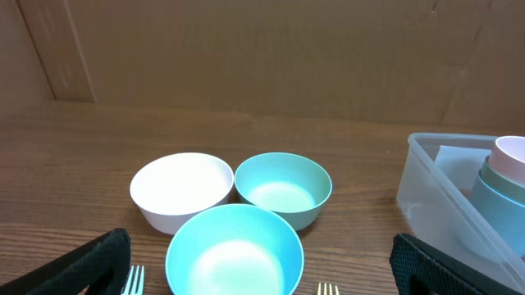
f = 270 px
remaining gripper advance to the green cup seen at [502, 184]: 0.139 m
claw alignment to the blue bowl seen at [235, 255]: 0.029 m left, 0.151 m down
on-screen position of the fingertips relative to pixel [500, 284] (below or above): above
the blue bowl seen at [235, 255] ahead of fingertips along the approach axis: 0.130 m
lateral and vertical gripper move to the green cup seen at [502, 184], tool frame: 0.226 m right, 0.068 m down
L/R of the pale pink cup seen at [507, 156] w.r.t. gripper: right
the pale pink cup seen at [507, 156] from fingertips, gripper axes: 0.225 m right, 0.041 m down, 0.145 m forward
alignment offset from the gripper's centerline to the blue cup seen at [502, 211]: 0.231 m right, 0.094 m down
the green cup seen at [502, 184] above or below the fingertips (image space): above
